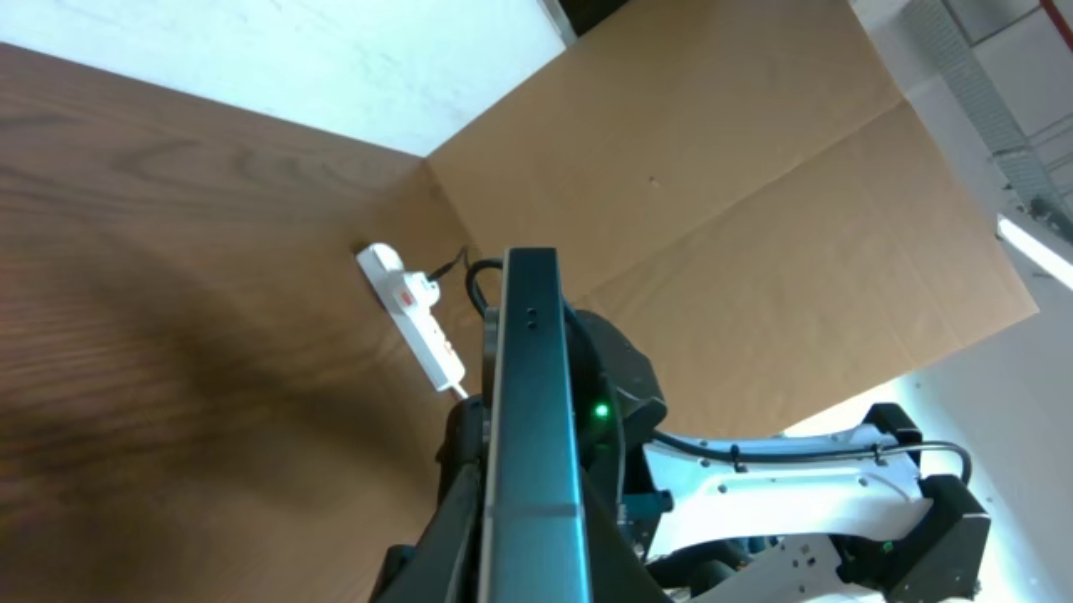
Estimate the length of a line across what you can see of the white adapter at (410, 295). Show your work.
True span ≈ 21.0 cm
Edge pixels: (377, 243), (462, 377)
Span in the image = sqrt((462 - 377)^2 + (377 - 243)^2) = 159 px
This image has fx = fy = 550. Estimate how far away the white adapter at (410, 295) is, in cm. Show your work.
Depth = focal length * true span / span in the image = 550 * 21.0 / 159 = 72.6 cm
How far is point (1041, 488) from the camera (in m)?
3.431
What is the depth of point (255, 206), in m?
0.586
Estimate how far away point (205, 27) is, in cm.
52.2
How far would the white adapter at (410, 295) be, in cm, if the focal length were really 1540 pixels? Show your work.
Depth = focal length * true span / span in the image = 1540 * 21.0 / 159 = 203.4 cm
